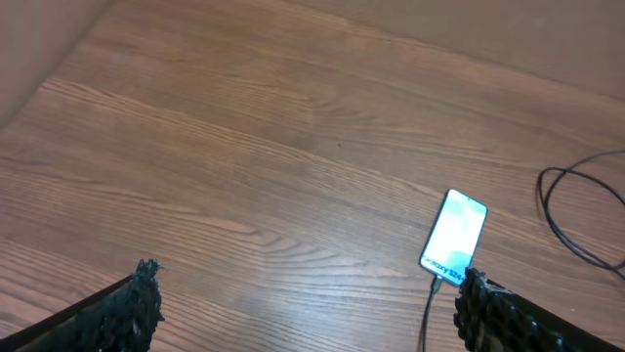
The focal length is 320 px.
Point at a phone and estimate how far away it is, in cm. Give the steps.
Location: (459, 225)
Edge pixels: (433, 228), (475, 245)
Apparent span = √((475 - 433)² + (245 - 228)²) = 45 px
Actual span ≈ 7.6 cm
Depth = focal length × actual span / apparent span = 320 × 7.6 / 45 = 54.0 cm
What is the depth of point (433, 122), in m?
0.641
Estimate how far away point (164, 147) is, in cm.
54.8
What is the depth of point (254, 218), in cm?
51.3
